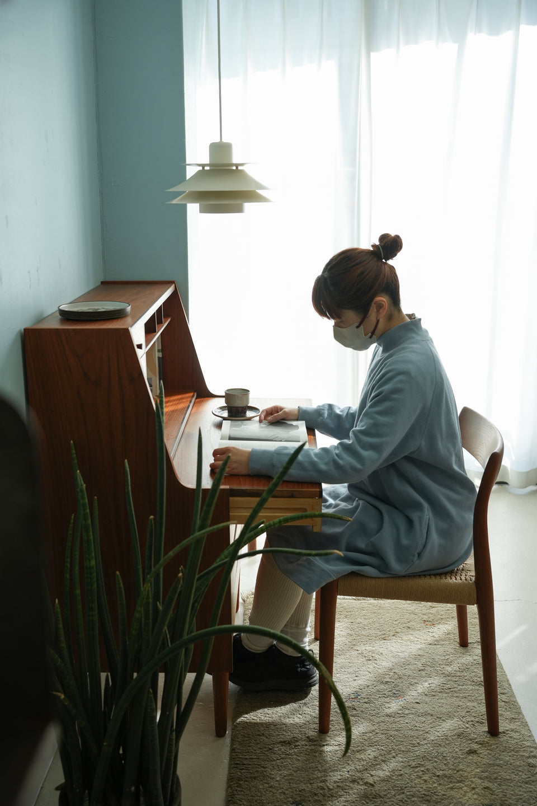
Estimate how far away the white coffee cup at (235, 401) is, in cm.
210.0
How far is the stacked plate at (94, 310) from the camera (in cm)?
167.8
